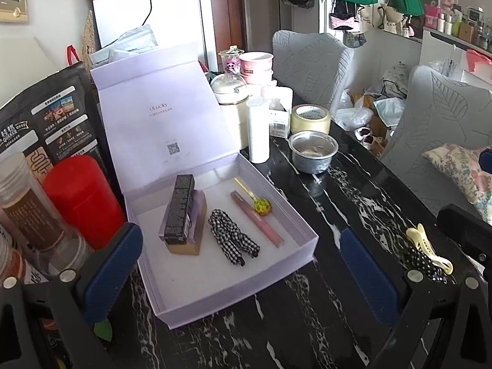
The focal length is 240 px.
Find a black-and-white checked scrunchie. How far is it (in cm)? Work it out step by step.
Position in the image: (232, 240)
Edges: (220, 247), (239, 229)
Apparent span = √((239 − 220)² + (247 − 229)²) = 26 px
Real span ≈ 3.8 cm
Distance = focal length × real span / apparent span = 240 × 3.8 / 26 = 35.1 cm
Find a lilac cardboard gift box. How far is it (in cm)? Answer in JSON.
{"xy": [165, 126], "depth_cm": 41.5}
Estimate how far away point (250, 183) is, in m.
0.425
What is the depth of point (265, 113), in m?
0.442
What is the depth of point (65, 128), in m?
0.313
